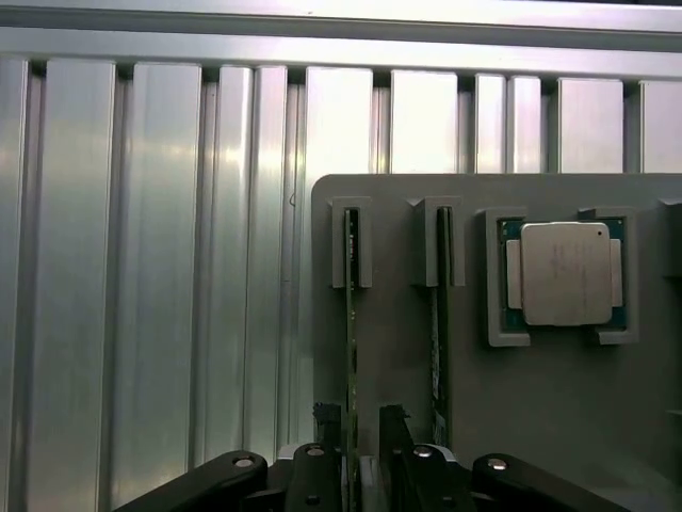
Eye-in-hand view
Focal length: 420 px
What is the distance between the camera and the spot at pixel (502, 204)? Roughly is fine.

It's 19 centimetres away.

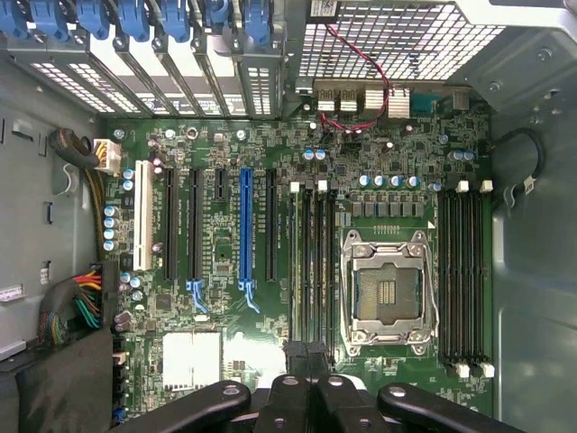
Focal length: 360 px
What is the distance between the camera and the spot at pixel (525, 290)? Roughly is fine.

It's 26 centimetres away.

